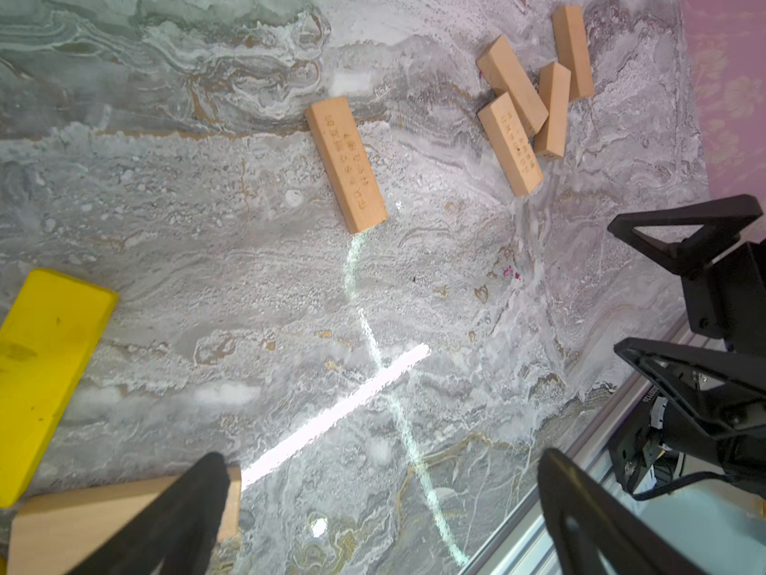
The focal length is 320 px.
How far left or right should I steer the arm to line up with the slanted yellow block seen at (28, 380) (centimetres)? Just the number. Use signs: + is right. -15.0
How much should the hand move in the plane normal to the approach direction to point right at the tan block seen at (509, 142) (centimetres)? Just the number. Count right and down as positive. (10.3, -6.5)
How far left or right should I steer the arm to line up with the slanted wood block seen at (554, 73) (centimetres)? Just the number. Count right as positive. 15.2
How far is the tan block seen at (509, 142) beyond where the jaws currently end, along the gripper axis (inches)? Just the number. 8.6
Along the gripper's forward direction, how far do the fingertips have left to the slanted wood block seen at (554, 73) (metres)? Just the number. 0.270
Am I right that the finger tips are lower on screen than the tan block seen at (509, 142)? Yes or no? yes
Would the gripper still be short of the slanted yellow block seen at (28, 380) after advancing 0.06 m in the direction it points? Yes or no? no
